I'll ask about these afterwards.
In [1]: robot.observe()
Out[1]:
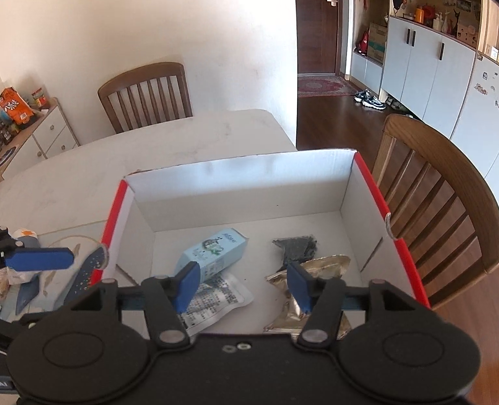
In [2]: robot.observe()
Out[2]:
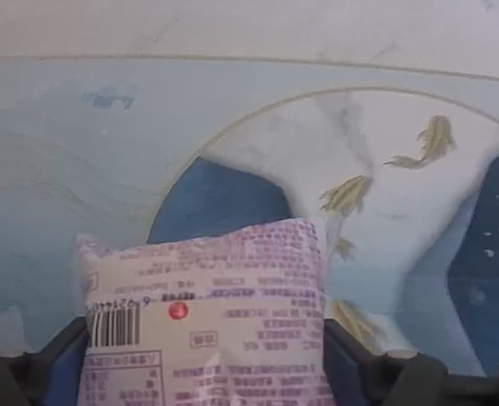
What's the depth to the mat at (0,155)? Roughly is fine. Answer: Roughly 30 centimeters from the viewpoint.
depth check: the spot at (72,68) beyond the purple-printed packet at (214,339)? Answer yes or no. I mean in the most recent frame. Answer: yes
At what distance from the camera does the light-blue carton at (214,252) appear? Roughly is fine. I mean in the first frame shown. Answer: Somewhere near 25 centimeters.
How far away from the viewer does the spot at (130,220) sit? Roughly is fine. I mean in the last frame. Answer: It's 27 centimeters away.
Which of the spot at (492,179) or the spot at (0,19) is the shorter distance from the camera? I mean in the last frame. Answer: Looks like the spot at (492,179).
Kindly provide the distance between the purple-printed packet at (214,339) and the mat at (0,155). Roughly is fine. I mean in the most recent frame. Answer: Around 23 centimeters, point to point.
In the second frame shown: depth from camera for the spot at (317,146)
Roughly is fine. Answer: Depth: 29 centimeters.
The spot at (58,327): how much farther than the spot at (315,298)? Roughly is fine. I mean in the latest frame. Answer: The spot at (58,327) is 11 centimeters farther back.
